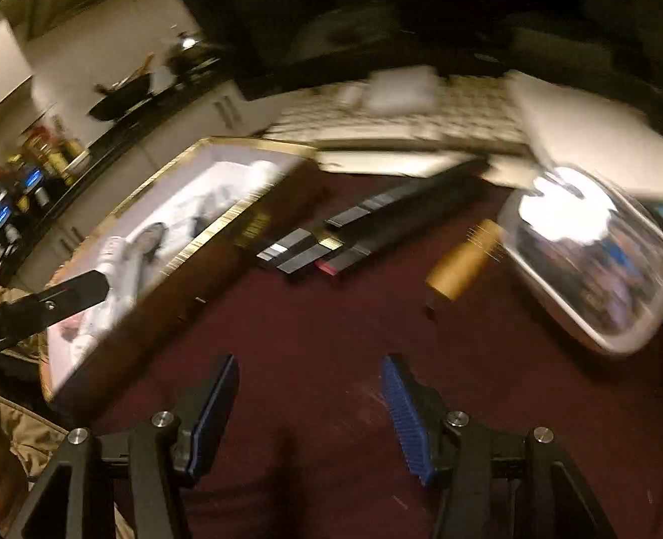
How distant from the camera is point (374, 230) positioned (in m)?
0.209

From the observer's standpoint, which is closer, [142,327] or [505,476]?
[505,476]

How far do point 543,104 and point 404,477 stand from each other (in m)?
0.295

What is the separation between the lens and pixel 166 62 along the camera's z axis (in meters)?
1.066

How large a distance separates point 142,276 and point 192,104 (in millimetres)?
1020

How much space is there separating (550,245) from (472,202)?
0.093 m

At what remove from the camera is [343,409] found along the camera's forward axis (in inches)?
5.69

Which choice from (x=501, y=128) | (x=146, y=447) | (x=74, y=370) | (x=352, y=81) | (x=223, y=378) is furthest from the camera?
(x=352, y=81)

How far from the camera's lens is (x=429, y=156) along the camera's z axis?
253 mm

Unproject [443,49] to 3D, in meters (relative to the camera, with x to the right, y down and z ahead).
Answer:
(0.124, -0.235, 0.254)

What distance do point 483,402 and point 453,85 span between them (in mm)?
303

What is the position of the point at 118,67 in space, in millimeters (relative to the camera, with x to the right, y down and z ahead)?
(-1006, -999, 989)

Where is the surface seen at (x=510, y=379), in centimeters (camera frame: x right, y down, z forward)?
(8.9, 5.3, 12.7)

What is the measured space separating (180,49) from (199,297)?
56.20 inches

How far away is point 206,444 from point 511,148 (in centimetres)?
27.8

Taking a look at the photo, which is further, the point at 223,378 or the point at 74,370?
the point at 74,370

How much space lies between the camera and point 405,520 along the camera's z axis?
99 mm

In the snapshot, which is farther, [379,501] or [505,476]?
[379,501]

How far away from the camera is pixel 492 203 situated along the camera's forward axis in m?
0.205

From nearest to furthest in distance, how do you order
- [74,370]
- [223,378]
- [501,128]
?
1. [223,378]
2. [74,370]
3. [501,128]

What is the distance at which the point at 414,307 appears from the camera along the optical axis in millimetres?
172

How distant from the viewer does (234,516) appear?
0.377ft

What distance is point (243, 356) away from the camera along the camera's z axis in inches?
7.19
